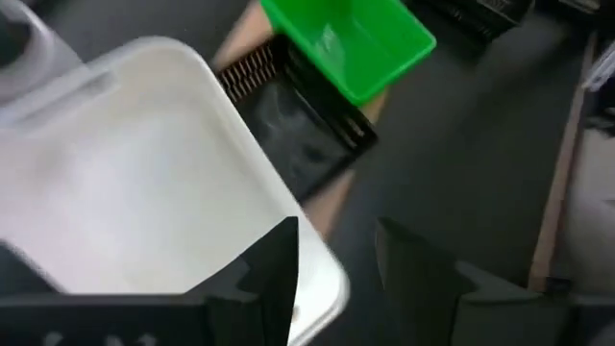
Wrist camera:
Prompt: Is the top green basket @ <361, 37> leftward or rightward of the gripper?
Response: Right

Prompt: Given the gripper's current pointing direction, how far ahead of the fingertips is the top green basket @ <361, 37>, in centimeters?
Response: 28 centimeters

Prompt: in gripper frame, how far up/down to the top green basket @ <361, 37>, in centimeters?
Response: Up 8 centimeters

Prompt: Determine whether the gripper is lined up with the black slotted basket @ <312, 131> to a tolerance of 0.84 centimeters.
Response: No

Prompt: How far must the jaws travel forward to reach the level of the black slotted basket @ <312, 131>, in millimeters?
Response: 248 millimeters

